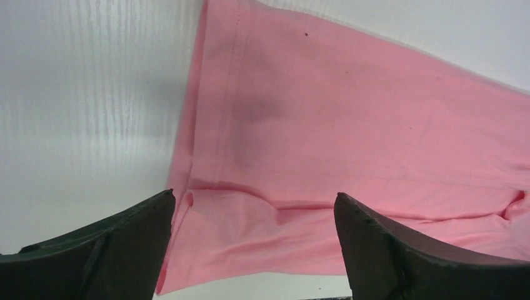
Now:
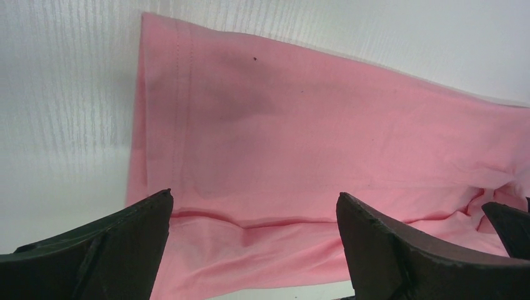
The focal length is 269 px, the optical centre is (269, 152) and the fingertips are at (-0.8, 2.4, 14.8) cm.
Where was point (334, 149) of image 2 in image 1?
[371, 134]
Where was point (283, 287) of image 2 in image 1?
[309, 274]
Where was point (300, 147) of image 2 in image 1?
[339, 129]
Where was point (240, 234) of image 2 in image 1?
[274, 213]
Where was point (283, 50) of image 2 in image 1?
[332, 29]
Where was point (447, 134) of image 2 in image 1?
[487, 129]
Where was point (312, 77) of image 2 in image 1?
[356, 58]
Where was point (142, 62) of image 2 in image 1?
[204, 30]
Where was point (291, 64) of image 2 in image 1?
[339, 43]
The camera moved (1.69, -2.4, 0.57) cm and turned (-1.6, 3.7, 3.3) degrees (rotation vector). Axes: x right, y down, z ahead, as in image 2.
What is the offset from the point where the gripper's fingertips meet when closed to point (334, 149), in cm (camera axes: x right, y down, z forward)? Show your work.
Match in image 1: (371, 134)
Lens distortion: small
With the camera's turn undone = (371, 134) rotated by (1.6, -3.7, -3.3) degrees = (350, 122)
Shift in y = 122 - 149 = -27 px
Pixels from centre = 122 - 152 = -30 px
Depth = (focal length · move down - pixels from centre · move ahead) / shift = (269 · (-2.4) - (-30) · 0.57) / (-27) = (-645.6 - (-17.1)) / (-27) = -628.5 / (-27) = 23.3 cm
Right of the camera = (x - centre x) · depth / focal length = (334 - 269) · 23.3 / 269 = 5.6 cm
Down from the camera = (y - centre y) · depth / focal length = (149 - 152) · 23.3 / 269 = -0.3 cm
From the fingertips = (right, down, depth) - fingertips = (5.6, -0.3, 23.3) - (-0.8, 2.4, 14.8) = (6.4, -2.7, 8.5) cm
Between the fingers? no
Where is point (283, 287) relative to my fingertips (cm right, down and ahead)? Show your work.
Match in image 1: (309, 274)
Lens distortion: small
With the camera's turn undone = (309, 274) rotated by (1.6, -3.7, -3.3) degrees = (298, 262)
Shift in y = 262 - 287 = -25 px
Pixels from centre = 262 - 152 = 110 px
Depth = (focal length · move down - pixels from centre · move ahead) / shift = (269 · (-2.4) - 110 · 0.57) / (-25) = (-645.6 - 62.7) / (-25) = -708.3 / (-25) = 28.3 cm
Right of the camera = (x - centre x) · depth / focal length = (283 - 269) · 28.3 / 269 = 1.5 cm
Down from the camera = (y - centre y) · depth / focal length = (287 - 152) · 28.3 / 269 = 14.2 cm
From the fingertips = (right, down, depth) - fingertips = (1.5, 14.2, 28.3) - (-0.8, 2.4, 14.8) = (2.3, 11.8, 13.5) cm
Between the fingers? no
